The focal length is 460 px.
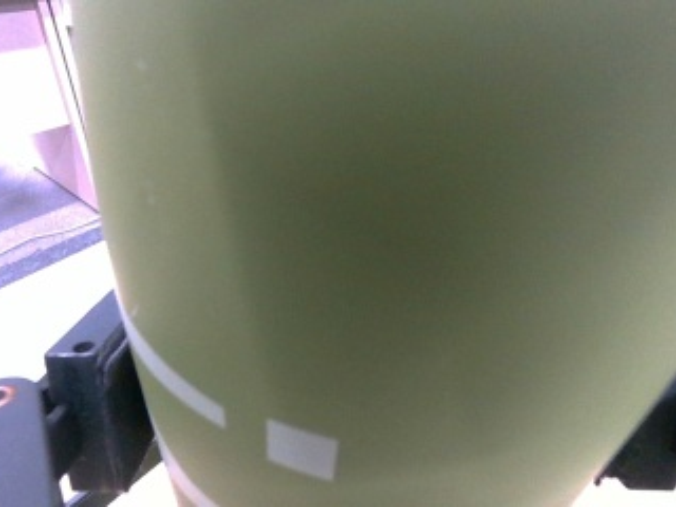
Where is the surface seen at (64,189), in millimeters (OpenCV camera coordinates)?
(-1022, -240, 1653)

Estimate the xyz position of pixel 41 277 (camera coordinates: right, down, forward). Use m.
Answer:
(-0.216, 0.018, 0.321)

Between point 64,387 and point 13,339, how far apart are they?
0.266 metres

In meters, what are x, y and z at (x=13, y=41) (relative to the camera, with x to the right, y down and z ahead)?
(-0.847, -0.554, 1.145)

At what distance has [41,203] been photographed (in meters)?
1.566

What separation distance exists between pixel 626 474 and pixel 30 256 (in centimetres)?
157.6

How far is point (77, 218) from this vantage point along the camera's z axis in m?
1.500

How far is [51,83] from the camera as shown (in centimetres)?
125.3

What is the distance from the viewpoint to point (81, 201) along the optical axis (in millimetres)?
1586

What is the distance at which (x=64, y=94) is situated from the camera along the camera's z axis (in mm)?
1264

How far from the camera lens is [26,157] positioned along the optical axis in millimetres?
1830

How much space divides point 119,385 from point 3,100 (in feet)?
4.880

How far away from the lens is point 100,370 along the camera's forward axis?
66mm

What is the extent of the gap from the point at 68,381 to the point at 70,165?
1.712 meters

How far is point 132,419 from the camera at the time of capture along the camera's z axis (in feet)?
0.242

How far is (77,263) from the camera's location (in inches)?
13.30

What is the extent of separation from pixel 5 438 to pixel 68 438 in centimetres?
1.2
